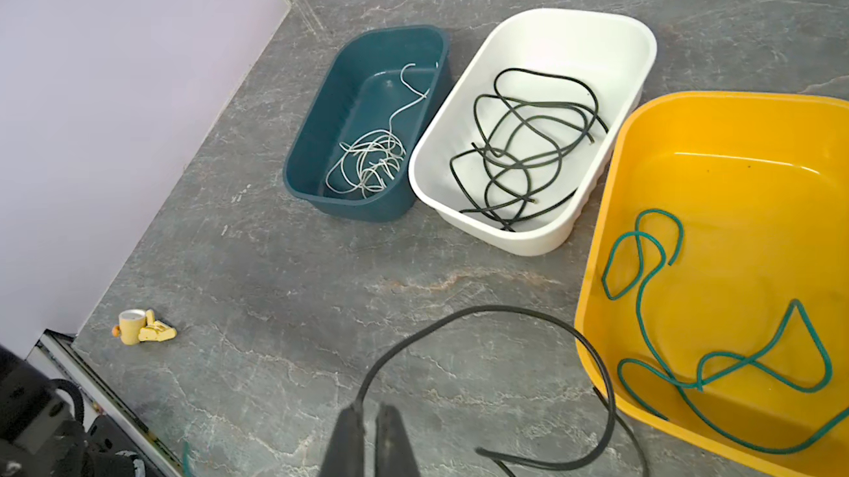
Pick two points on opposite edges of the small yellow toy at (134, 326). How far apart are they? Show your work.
Physical size ≈ 6.4 cm
Edges: (113, 329), (163, 323)
Size in the image = √((163 - 113)² + (329 - 323)²) = 50 px
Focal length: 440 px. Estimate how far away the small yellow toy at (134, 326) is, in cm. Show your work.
Distance = focal length × physical size / size in the image = 440 × 6.4 / 50 = 56.3 cm
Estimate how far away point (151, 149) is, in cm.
74.6
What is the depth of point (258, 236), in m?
0.578
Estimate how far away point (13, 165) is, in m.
0.598
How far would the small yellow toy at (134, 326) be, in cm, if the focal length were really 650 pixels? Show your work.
Distance = focal length × physical size / size in the image = 650 × 6.4 / 50 = 83.2 cm
